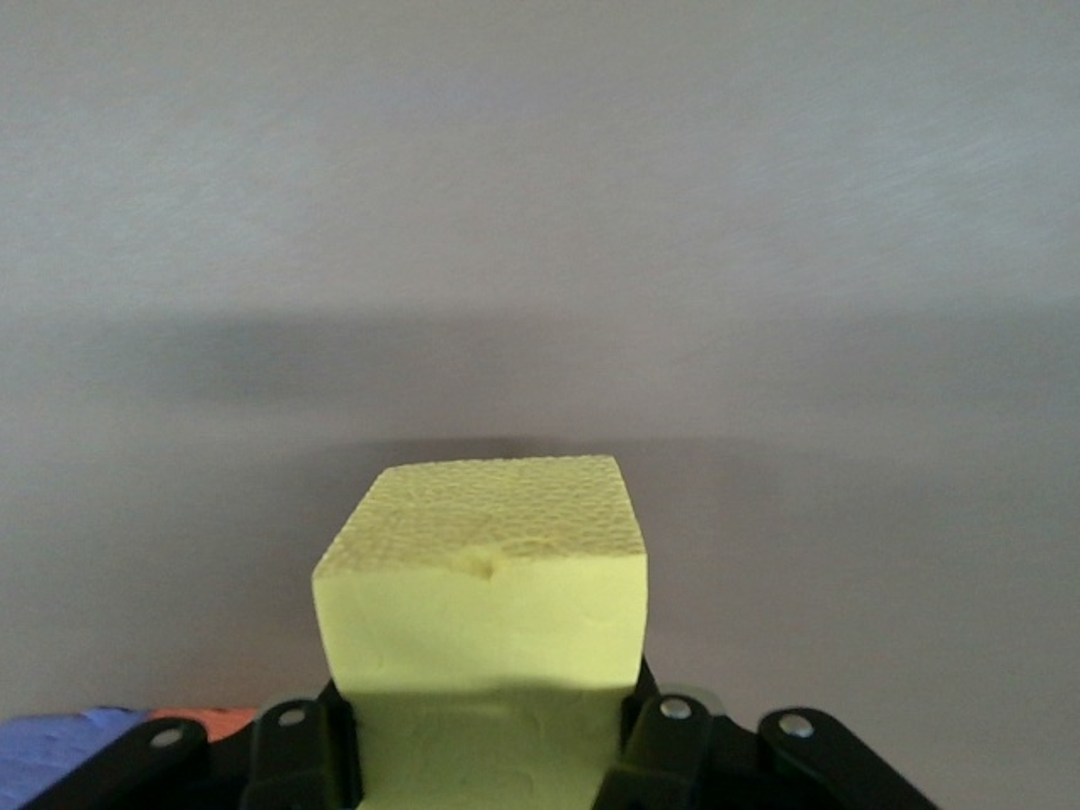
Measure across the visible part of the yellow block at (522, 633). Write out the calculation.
Physical size ≈ 5.5 cm
Endpoints: (323, 633), (643, 633)
Size in pixels = 643 − 323 = 320 px
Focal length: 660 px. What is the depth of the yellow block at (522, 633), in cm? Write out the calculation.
Depth = focal length × physical size ÷ size in pixels = 660 × 5.5 ÷ 320 = 11.3 cm
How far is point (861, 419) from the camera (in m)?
0.205
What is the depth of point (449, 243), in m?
0.203
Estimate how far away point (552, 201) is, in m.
0.198
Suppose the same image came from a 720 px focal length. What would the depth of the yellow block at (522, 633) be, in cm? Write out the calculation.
Depth = focal length × physical size ÷ size in pixels = 720 × 5.5 ÷ 320 = 12.4 cm
